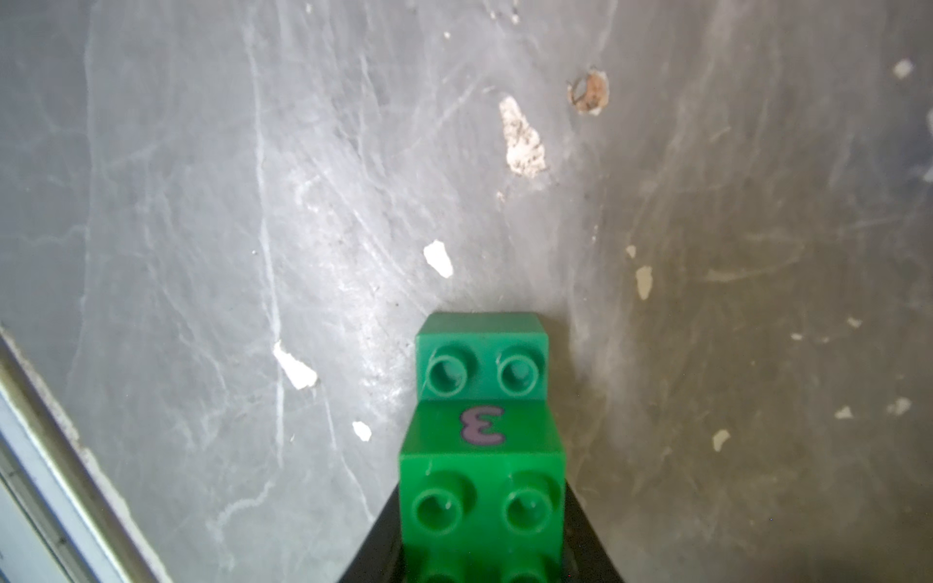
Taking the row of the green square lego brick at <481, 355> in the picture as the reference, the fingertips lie below it.
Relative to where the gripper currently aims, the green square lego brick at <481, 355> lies 0 cm right and 4 cm up.
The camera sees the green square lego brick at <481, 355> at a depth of 8 cm.
